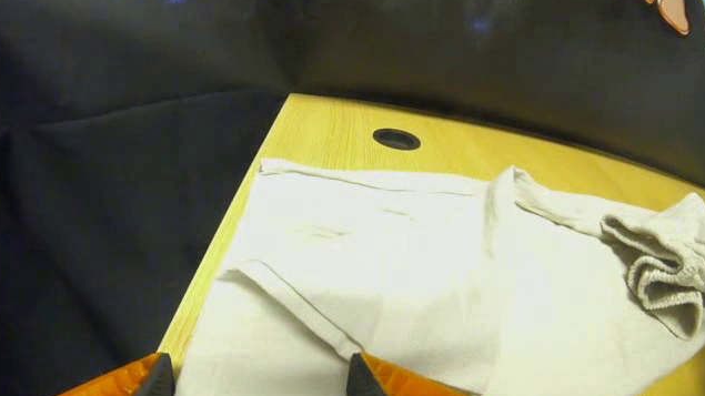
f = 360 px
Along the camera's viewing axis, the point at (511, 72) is 41 cm out.
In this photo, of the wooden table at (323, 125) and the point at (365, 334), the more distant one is the wooden table at (323, 125).
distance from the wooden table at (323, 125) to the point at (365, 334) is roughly 29 cm
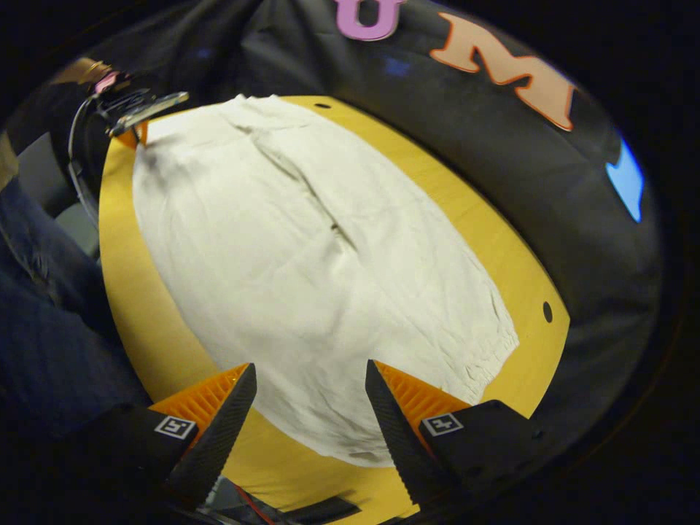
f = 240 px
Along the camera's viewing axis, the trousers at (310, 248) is 25 cm out.
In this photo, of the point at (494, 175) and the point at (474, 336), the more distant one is the point at (494, 175).
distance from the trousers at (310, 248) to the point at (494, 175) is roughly 53 cm
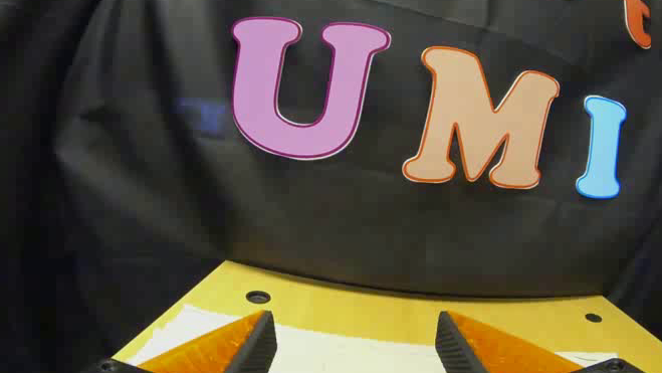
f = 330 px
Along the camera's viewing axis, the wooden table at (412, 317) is 63 cm out.
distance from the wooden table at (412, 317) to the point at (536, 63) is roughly 73 cm
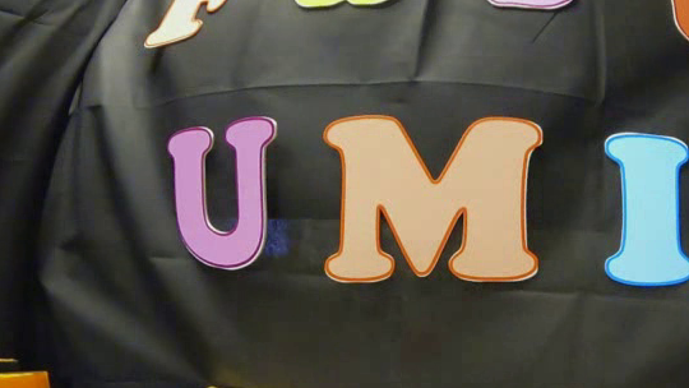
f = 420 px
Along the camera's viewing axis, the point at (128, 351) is 78 cm out.
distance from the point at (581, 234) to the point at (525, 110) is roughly 26 cm
